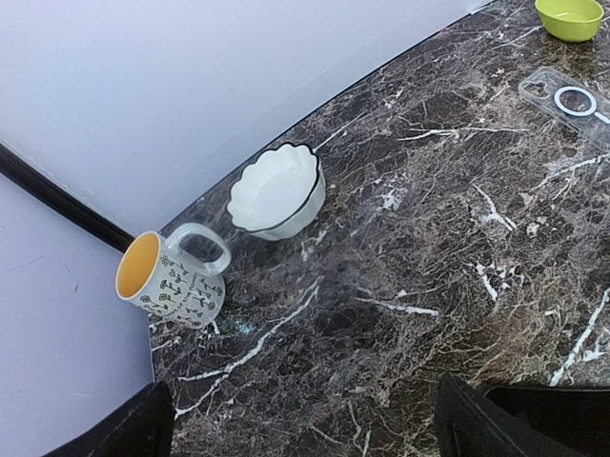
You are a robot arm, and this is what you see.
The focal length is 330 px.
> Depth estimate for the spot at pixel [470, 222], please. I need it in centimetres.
Approx. 29.4 cm.
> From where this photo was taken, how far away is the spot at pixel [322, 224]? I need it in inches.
Approx. 15.4 in.
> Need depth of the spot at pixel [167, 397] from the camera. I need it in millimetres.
Approx. 92 mm.
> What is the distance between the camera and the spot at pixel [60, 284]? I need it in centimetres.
Approx. 41.2 cm.
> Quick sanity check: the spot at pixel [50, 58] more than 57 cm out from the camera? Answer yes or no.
No.
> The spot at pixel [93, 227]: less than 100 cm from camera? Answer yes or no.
Yes.
